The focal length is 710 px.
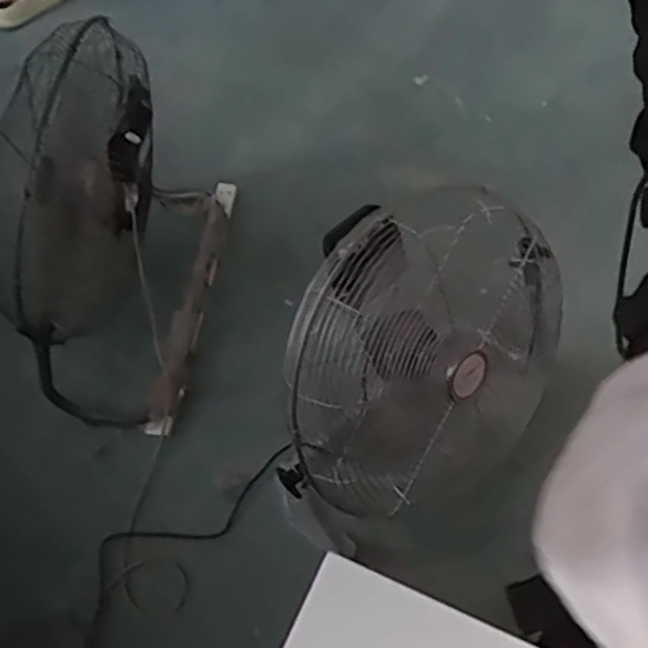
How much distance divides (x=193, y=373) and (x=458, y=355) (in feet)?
1.650

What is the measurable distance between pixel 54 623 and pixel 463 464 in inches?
26.33

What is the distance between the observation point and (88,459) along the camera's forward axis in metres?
1.270

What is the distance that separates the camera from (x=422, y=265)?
1.038 meters

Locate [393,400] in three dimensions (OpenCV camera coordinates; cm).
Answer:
(10.3, 11.3, 105.0)

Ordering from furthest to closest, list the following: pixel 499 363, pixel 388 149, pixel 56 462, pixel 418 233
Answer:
pixel 388 149
pixel 56 462
pixel 499 363
pixel 418 233

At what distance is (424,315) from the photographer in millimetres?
1057

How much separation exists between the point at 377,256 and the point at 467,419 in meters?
0.310

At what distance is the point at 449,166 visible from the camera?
5.385 ft

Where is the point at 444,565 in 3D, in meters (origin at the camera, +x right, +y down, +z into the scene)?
(0.186, 0.373, 1.092)

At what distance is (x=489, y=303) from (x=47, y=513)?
85.5cm

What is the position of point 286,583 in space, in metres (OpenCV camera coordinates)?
(-0.058, 0.406, 1.100)

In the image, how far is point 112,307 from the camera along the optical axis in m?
1.255

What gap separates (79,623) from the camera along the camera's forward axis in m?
1.050

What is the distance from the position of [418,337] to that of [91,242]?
21.33 inches

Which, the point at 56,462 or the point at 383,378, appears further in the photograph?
the point at 56,462

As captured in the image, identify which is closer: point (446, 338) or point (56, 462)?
point (446, 338)

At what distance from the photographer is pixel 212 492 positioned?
117.3cm

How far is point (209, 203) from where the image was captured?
1.578m

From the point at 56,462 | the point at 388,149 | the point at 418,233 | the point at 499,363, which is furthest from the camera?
the point at 388,149

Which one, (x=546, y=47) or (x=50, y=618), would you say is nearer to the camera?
(x=50, y=618)

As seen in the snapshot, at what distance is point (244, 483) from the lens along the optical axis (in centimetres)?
118.4

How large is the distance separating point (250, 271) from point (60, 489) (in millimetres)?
598
